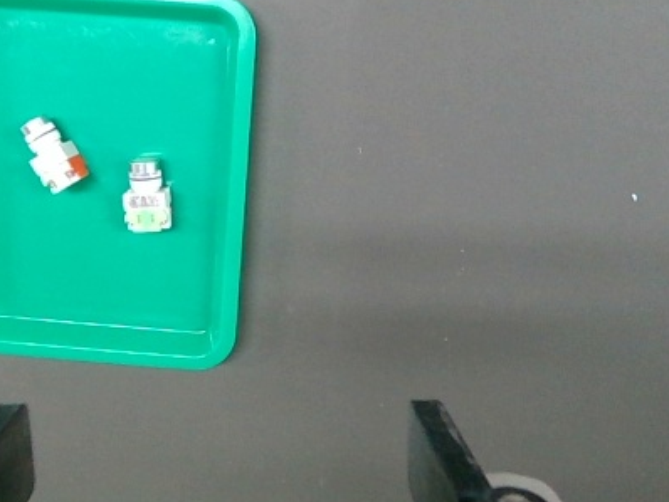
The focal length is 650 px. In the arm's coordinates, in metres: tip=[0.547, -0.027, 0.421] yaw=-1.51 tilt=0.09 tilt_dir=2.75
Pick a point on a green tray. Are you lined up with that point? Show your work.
Green tray: pixel (136, 71)
Where the gripper would land: (272, 188)
Error right in the image ≈ -0.116 m
Error up in the image ≈ 0.105 m
Image right, in the arm's axes = (cos(yaw), sin(yaw)) = (cos(-1.51), sin(-1.51)) = (0.061, -0.998)
Image up, in the arm's axes = (-sin(yaw), cos(yaw)) = (0.998, 0.061)
Move = error right × image right + error up × image up = -0.116 × (0.061, -0.998) + 0.105 × (0.998, 0.061) = (0.098, 0.122) m
Target = tip + move = (0.547, -0.027) + (0.098, 0.122) = (0.645, 0.095) m
Length of the move = √(0.098² + 0.122²) = 0.156 m
Lined up (within 0.02 m)? 0.156 ≥ 0.02, so no
